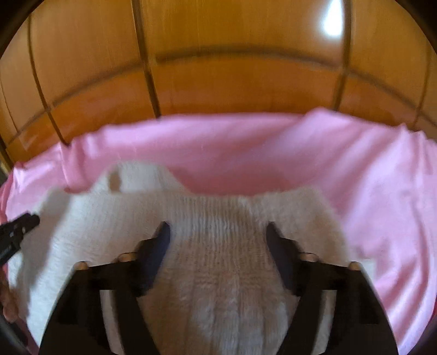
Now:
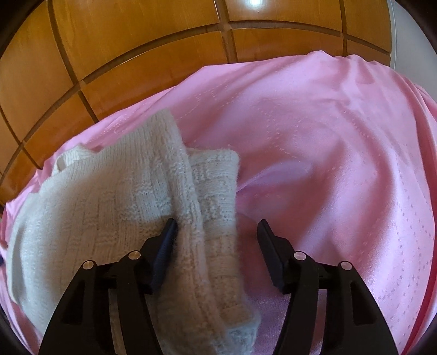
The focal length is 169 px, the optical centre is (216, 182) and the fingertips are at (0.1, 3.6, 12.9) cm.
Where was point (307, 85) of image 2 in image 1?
[395, 172]
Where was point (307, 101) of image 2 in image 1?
[395, 192]
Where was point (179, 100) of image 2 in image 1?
[298, 150]
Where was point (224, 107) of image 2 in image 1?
[353, 190]
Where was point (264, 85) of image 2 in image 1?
[377, 168]
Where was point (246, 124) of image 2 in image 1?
[367, 216]
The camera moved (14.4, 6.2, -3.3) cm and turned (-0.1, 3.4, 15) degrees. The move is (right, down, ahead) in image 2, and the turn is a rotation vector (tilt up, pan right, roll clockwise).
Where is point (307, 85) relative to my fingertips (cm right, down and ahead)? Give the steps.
Match in image 1: (395, 172)
Lens distortion: too large to triangulate
Depth ~ 21.6 cm
Right of the camera ~ 15.1 cm
Down from the camera ~ -16.1 cm
From the fingertips = (right, down, depth) - fingertips = (15.1, -16.1, 21.6) - (0.1, 3.6, 12.9) = (15.0, -19.7, 8.7) cm
Between the fingers? no
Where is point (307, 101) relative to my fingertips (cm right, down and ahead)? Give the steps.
Match in image 1: (395, 192)
Lens distortion: too large to triangulate
Depth ~ 20.0 cm
Right of the camera ~ 13.3 cm
Down from the camera ~ -11.9 cm
From the fingertips = (right, down, depth) - fingertips = (13.3, -11.9, 20.0) - (0.1, 3.6, 12.9) = (13.2, -15.5, 7.1) cm
Between the fingers? no
